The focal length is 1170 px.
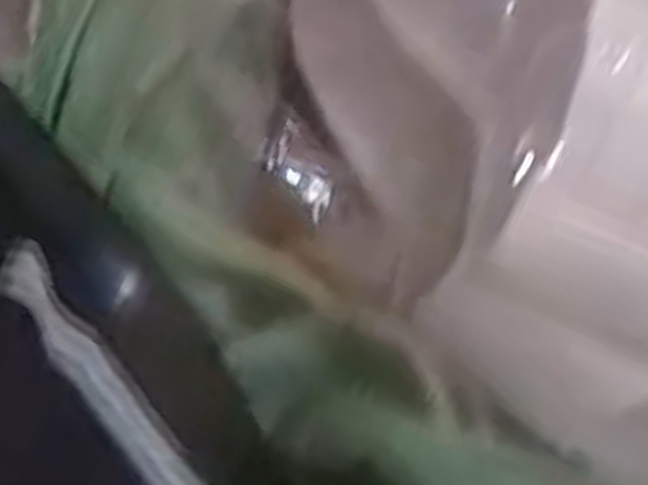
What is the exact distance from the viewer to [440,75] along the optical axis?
439 millimetres

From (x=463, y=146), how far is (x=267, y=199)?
35.3 cm

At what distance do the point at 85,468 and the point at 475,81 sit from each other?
22.2cm

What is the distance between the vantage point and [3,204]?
1.762ft

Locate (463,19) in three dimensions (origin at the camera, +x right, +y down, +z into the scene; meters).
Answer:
(0.050, -0.080, 0.414)

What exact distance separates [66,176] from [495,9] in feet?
0.929

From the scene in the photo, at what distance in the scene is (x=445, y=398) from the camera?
0.627 m

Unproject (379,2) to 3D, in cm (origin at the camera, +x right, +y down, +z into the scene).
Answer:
(2.2, -9.4, 44.8)

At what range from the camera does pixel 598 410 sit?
1.589 feet

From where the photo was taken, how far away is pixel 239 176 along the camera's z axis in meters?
0.799

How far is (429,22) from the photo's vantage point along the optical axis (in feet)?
1.404

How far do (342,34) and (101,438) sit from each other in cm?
19.7

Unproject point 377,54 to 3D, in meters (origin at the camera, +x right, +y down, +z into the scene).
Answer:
(0.022, -0.078, 0.477)

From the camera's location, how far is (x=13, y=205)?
0.544 m

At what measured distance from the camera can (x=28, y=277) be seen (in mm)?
504

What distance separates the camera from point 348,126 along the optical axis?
55.2cm

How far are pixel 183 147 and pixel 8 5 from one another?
0.593 meters
